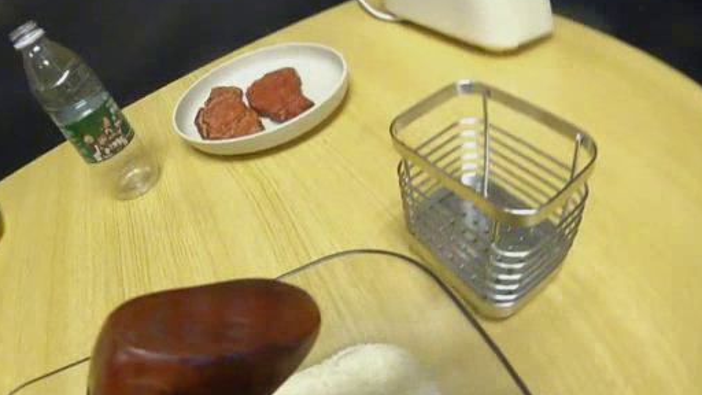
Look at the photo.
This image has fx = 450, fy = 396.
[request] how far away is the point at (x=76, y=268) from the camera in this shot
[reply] Roughly 34.0 centimeters.
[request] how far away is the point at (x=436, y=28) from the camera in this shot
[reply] Roughly 48.2 centimeters.
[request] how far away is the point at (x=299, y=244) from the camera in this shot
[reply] Roughly 31.3 centimeters.
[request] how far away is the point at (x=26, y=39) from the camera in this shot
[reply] Roughly 27.5 centimeters.
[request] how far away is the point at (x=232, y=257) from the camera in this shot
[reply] Roughly 31.7 centimeters.
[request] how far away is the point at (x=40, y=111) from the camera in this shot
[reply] Roughly 57.5 centimeters.
